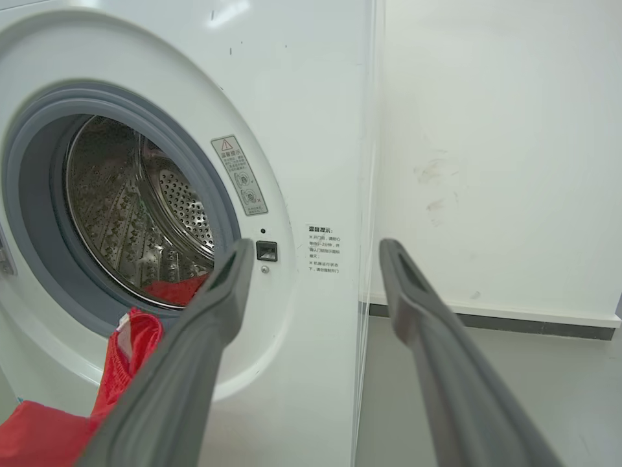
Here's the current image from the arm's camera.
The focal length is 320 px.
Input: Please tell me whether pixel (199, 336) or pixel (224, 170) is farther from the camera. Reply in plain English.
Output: Between pixel (199, 336) and pixel (224, 170), the greater distance from the camera belongs to pixel (224, 170).
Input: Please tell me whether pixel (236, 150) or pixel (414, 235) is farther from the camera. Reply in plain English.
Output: Between pixel (236, 150) and pixel (414, 235), the greater distance from the camera belongs to pixel (414, 235).
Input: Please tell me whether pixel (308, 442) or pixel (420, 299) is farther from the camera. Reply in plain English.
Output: Between pixel (308, 442) and pixel (420, 299), the greater distance from the camera belongs to pixel (308, 442).
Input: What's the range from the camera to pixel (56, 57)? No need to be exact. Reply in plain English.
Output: Judging by eye, pixel (56, 57) is 315 mm from the camera.
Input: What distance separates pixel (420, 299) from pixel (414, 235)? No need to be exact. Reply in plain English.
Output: Pixel (414, 235) lies at a distance from pixel (420, 299) of about 862 mm.
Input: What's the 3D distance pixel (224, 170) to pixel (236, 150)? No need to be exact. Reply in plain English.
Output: A straight line from pixel (224, 170) to pixel (236, 150) would be 25 mm long.
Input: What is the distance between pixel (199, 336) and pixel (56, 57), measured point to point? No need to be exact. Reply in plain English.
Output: Between pixel (199, 336) and pixel (56, 57), the distance is 395 mm.
